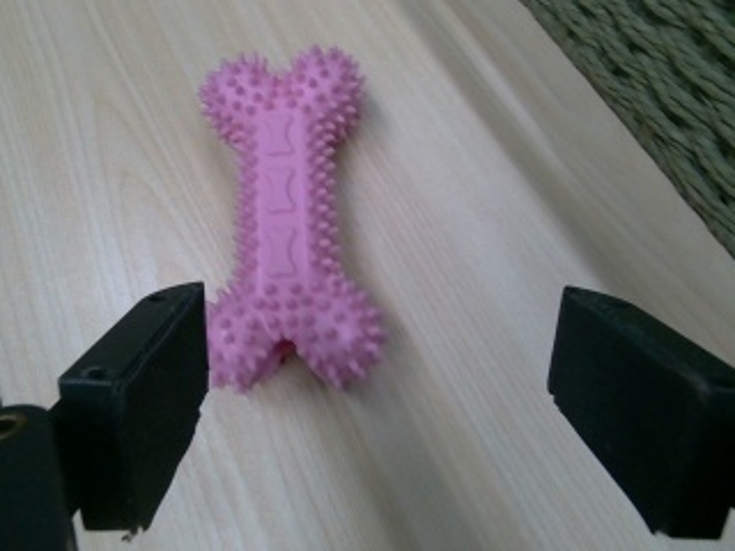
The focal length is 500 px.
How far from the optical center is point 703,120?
0.159 m

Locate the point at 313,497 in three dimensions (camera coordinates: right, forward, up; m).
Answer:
(-0.017, 0.152, -0.068)

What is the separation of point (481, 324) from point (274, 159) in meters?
0.086

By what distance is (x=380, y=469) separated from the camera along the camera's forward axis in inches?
6.08

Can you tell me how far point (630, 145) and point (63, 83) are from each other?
0.228m

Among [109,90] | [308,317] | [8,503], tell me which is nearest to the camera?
[8,503]

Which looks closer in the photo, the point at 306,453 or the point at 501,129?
the point at 306,453

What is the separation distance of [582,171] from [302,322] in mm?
116

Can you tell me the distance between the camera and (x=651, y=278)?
0.563ft

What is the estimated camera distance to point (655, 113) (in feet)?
0.570

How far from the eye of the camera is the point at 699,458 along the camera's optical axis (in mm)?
68

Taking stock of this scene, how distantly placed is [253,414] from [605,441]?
10.9cm

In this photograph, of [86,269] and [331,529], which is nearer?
[331,529]

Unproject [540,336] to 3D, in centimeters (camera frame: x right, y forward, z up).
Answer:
(5.6, 16.6, -2.0)

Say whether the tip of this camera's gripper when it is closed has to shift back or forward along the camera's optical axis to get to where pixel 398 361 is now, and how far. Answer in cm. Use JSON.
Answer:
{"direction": "forward", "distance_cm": 5.2}

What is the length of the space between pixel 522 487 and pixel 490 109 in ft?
0.437

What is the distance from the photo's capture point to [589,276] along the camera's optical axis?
0.566 ft

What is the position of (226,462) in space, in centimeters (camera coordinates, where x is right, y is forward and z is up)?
(-4.5, 15.6, -6.0)

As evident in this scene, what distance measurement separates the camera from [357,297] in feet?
0.478

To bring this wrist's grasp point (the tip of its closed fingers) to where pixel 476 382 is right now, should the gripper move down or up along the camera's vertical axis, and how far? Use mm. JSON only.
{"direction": "down", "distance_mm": 28}

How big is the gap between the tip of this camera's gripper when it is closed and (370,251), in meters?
0.066

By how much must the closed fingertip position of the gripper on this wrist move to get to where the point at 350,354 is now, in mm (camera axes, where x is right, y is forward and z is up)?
(-5, 32, -16)

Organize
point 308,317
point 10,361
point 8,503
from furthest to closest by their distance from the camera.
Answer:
1. point 10,361
2. point 308,317
3. point 8,503

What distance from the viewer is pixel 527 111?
0.632 ft

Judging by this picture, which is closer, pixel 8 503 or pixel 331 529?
pixel 8 503

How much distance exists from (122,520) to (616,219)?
17.3 centimetres

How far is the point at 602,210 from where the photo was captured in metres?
0.180
